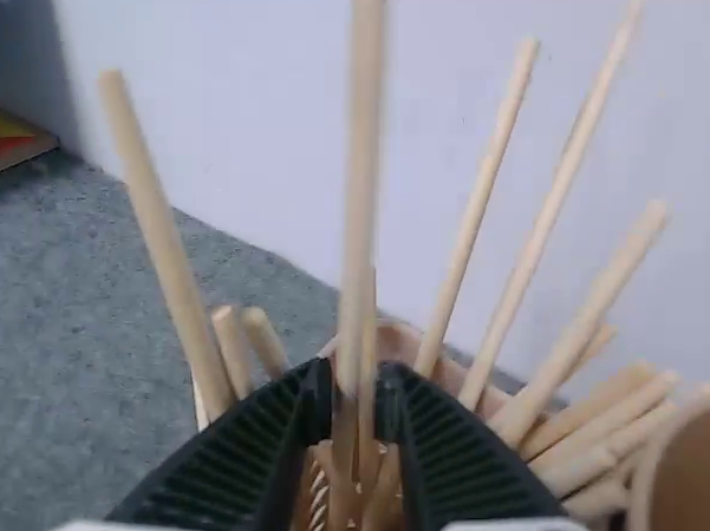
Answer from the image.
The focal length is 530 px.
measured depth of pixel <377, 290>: 37.6 cm
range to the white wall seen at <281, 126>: 34.2 cm
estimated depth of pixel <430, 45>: 26.4 cm
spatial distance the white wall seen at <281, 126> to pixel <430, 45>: 11.7 cm
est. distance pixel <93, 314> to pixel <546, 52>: 30.6 cm
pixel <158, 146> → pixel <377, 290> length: 20.2 cm
